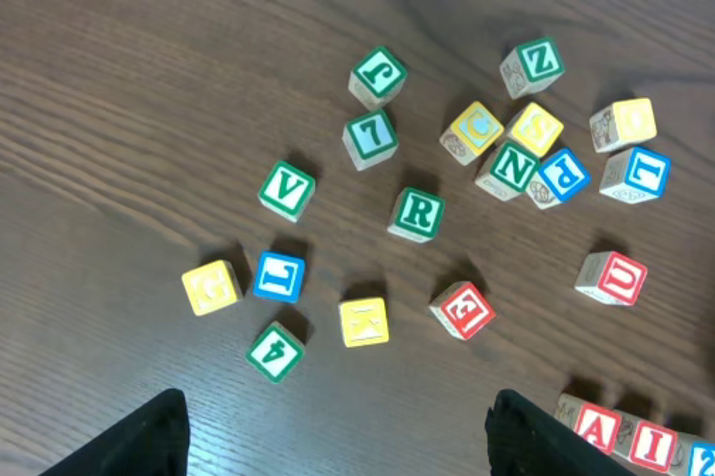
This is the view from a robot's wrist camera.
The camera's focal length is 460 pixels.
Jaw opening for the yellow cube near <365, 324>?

0.030 m

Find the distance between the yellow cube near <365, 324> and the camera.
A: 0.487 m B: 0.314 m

B: 0.314 m

